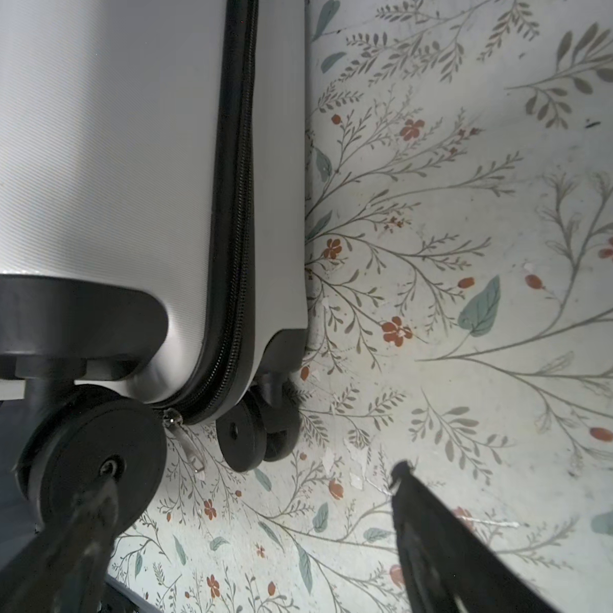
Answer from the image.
Prompt: Mirror this picture across its horizontal midline: is the black caster wheel at pixel (109, 439) now left or right of centre?
Response: left

Prompt: If a vertical crop line were drawn between the black corner wheel at pixel (259, 426) and the black caster wheel at pixel (109, 439), which side, left or right, should you keep to retain the black corner wheel at pixel (259, 426)?
Response: right

